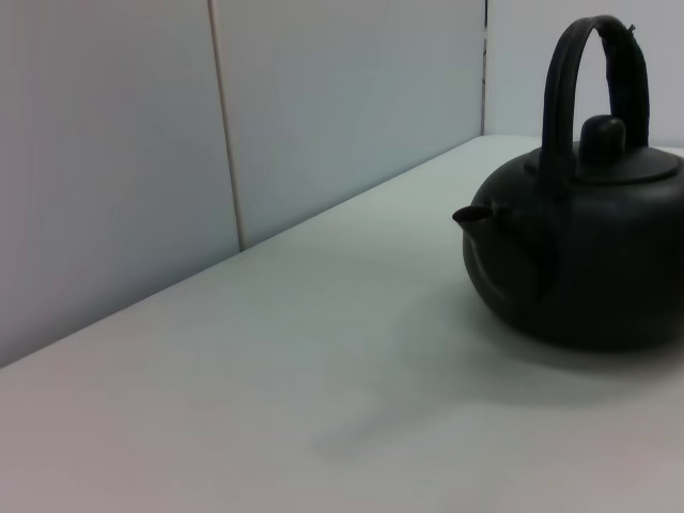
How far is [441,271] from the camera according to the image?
0.428 meters

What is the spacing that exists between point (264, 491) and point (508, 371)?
0.436 ft

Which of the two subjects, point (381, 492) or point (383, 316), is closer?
point (381, 492)

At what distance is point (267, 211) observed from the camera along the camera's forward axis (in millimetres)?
503

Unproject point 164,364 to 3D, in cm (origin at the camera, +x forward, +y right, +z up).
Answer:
(34.5, -9.0, -5.6)

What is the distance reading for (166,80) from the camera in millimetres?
406

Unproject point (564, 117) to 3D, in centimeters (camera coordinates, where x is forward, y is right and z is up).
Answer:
(29.2, 10.2, 6.3)

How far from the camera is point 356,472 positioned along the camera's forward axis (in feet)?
0.850

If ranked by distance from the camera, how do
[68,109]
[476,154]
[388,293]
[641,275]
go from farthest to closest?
1. [476,154]
2. [388,293]
3. [68,109]
4. [641,275]

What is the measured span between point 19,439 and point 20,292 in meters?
0.098

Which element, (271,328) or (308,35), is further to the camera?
(308,35)

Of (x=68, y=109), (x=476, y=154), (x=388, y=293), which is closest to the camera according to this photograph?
(x=68, y=109)

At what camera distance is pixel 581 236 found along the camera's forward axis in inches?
11.50

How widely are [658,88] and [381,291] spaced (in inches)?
16.85

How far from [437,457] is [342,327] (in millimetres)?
118

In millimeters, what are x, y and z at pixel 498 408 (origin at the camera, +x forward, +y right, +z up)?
(291, 73, -66)

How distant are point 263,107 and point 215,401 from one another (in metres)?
0.243

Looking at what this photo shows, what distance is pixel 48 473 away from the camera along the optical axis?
0.894 ft

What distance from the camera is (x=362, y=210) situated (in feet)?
1.828

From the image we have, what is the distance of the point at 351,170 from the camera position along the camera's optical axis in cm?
57.9

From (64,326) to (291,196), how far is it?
204 mm

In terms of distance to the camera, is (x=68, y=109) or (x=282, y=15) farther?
(x=282, y=15)

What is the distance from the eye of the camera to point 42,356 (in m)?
0.362
